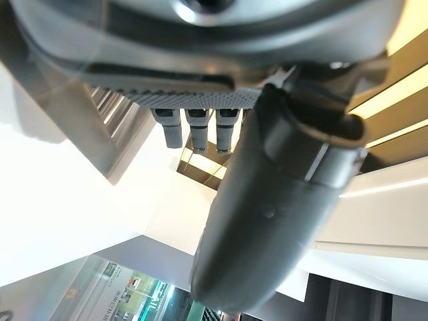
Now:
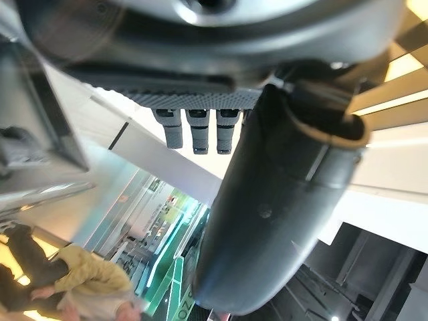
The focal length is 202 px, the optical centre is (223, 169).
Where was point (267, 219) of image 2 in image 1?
on the gripper
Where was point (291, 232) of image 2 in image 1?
on the gripper
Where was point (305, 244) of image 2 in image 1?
on the gripper
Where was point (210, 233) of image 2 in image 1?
on the gripper
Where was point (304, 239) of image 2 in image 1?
on the gripper
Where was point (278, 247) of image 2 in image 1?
on the gripper
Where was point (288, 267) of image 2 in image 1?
on the gripper
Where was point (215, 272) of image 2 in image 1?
on the gripper
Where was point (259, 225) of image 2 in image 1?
on the gripper
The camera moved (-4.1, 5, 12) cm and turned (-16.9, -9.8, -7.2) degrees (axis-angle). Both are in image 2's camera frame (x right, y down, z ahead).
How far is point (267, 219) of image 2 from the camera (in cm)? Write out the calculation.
Match in image 1: it moves with the camera, so can't triangulate
Depth ≈ 6.3 cm
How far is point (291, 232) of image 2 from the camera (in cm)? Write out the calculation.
Match in image 1: it moves with the camera, so can't triangulate
Depth ≈ 6.5 cm
